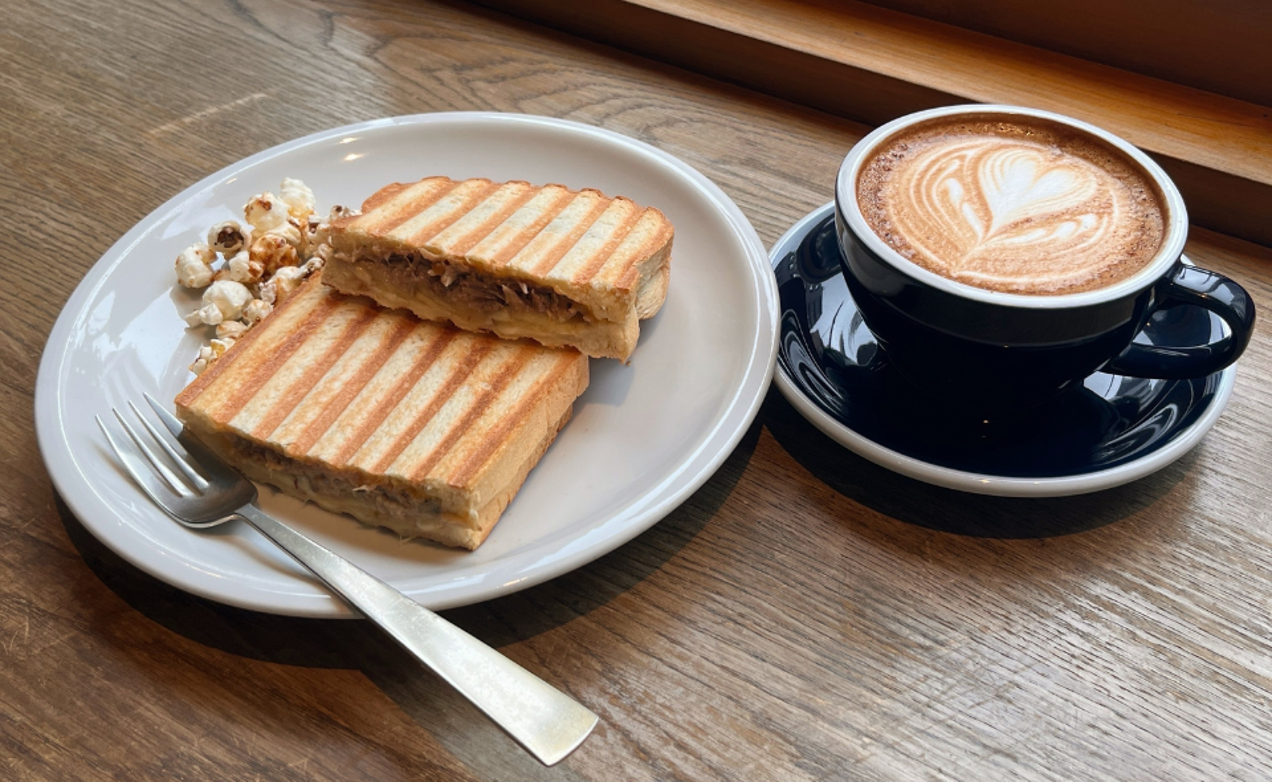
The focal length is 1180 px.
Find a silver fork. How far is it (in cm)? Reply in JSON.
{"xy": [355, 585], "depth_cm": 34.4}
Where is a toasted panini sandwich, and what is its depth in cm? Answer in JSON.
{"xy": [383, 412], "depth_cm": 39.7}
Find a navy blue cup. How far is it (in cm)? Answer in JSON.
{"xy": [1030, 328], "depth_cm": 35.1}
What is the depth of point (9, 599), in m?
0.372
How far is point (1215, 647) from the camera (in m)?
0.351
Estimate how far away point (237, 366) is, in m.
0.415
